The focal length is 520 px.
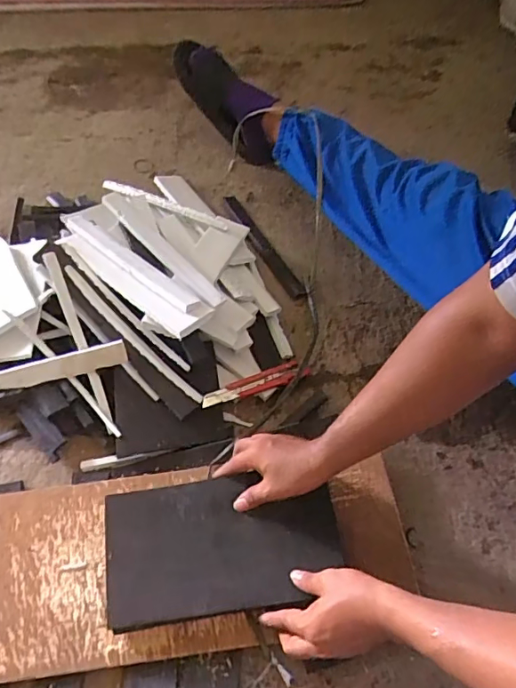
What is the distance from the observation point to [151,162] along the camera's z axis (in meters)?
1.094

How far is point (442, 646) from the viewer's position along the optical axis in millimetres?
449

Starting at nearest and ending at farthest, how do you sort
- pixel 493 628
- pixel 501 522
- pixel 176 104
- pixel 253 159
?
pixel 493 628 → pixel 501 522 → pixel 253 159 → pixel 176 104

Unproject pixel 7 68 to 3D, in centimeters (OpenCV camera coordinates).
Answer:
(-58.2, -64.0, 120.1)

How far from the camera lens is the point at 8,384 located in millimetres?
752

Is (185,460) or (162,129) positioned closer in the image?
(185,460)

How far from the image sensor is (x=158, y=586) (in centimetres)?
61.9

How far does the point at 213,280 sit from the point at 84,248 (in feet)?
0.673

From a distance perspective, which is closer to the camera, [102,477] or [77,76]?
[102,477]

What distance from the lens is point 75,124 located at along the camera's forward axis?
108.8 centimetres

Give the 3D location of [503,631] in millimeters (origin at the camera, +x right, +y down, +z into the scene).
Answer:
(206, 241, 433)

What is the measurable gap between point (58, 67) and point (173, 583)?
1.174 m

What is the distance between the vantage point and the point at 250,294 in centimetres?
83.3

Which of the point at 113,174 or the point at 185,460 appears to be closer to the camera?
the point at 185,460

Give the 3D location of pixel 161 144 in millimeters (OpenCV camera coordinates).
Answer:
(-204, -421, 1091)

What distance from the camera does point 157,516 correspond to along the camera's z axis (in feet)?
2.166

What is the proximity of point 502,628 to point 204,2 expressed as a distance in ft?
4.805

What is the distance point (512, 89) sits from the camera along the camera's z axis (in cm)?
121.2

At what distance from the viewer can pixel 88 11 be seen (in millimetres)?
1312

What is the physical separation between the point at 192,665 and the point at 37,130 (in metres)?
1.032

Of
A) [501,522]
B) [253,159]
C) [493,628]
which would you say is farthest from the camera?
[253,159]

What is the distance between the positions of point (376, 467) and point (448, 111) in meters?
0.869

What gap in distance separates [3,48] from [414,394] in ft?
4.354
